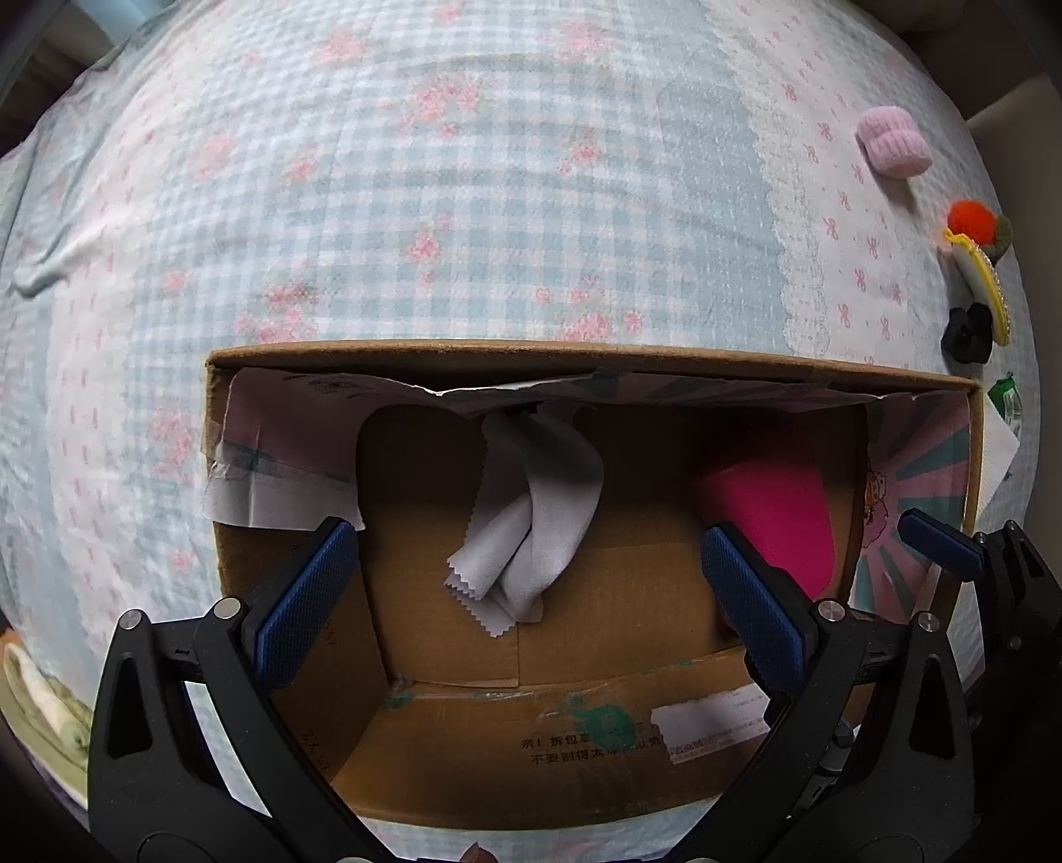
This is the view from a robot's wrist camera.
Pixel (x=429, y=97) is 0 inches above the bed.
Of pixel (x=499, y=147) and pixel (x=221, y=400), pixel (x=221, y=400) is higher.
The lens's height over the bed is 8 inches.
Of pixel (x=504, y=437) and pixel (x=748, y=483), pixel (x=504, y=437) is lower.
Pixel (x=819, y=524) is 2 inches above the bed.
